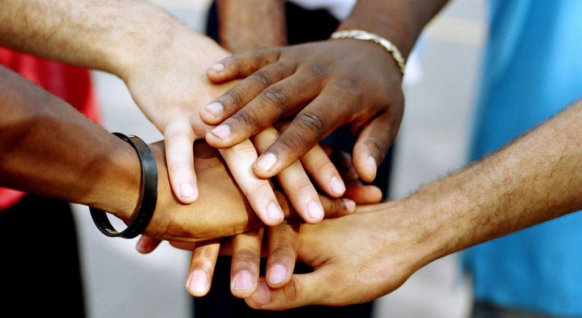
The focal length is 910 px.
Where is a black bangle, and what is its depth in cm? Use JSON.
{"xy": [144, 194], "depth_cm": 62.9}
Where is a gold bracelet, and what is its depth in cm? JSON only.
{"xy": [373, 39], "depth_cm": 79.2}
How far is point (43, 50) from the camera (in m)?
0.77
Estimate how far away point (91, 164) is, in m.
0.61
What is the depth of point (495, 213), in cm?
68.7
